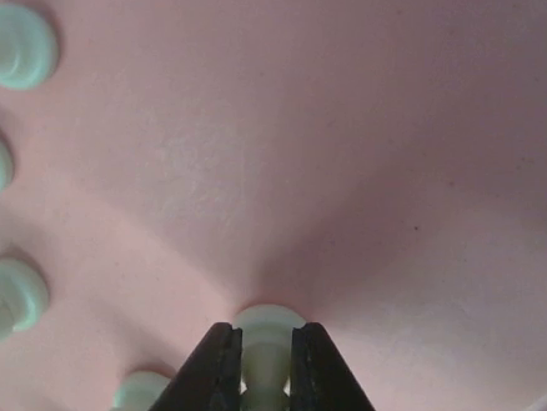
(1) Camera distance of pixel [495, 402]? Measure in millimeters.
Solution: That's 103 millimeters.
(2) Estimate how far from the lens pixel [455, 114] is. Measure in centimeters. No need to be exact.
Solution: Roughly 8 centimeters from the viewpoint.
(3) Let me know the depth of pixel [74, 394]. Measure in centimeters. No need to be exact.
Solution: Pixel [74, 394] sits about 13 centimeters away.
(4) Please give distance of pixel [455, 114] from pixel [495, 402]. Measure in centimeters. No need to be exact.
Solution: About 6 centimeters, straight-line.
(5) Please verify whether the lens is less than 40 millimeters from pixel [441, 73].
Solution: No
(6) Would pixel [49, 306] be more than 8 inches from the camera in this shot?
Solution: No
